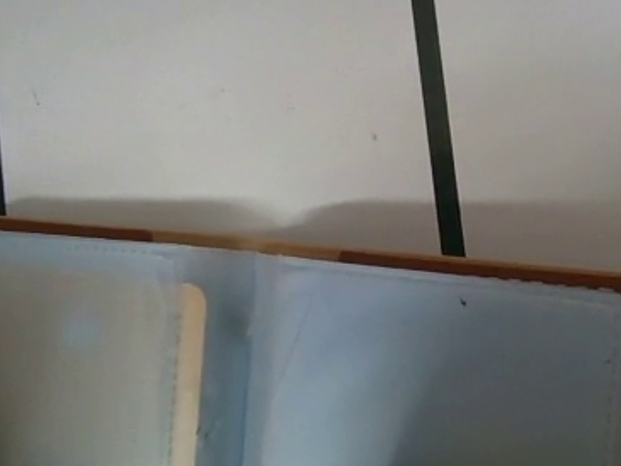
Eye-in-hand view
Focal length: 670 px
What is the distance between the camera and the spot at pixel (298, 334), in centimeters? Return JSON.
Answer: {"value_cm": 10.8}
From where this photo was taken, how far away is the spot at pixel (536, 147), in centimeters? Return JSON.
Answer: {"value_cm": 10.3}
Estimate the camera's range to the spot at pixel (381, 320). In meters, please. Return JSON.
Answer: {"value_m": 0.102}
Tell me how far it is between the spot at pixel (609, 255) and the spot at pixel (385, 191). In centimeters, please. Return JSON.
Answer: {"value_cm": 3.8}
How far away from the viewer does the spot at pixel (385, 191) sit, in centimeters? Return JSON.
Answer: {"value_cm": 11.4}
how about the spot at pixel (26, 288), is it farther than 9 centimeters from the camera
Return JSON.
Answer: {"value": true}
